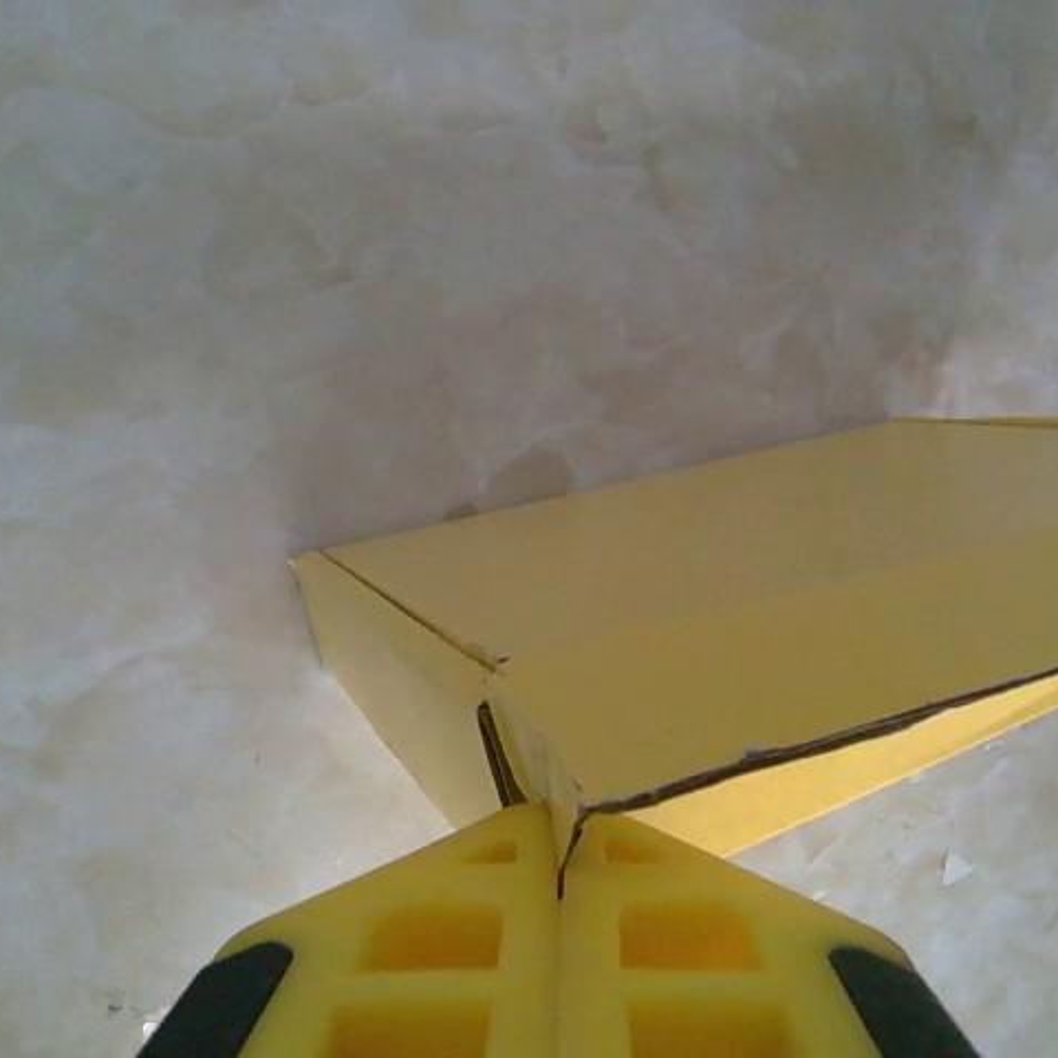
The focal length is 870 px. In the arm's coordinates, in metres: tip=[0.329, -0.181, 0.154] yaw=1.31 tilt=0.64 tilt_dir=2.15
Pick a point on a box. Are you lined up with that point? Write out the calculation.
Box: pixel (854, 574)
Spot straight below the gripper: (430, 761)
Error right in the image ≈ 0.058 m
Error up in the image ≈ 0.029 m
Image right, in the arm's axes = (cos(yaw), sin(yaw)) = (cos(1.31), sin(1.31)) = (0.258, 0.966)
Image up, in the arm's axes = (-sin(yaw), cos(yaw)) = (-0.966, 0.258)
Move = error right × image right + error up × image up = 0.058 × (0.258, 0.966) + 0.029 × (-0.966, 0.258) = (-0.013, 0.064) m
New position = tip + move = (0.329, -0.181) + (-0.013, 0.064) = (0.316, -0.117) m
Length of the move = √((-0.013)² + 0.064²) = 0.065 m
Lined up (within 0.02 m)? 0.065 ≥ 0.02, so no
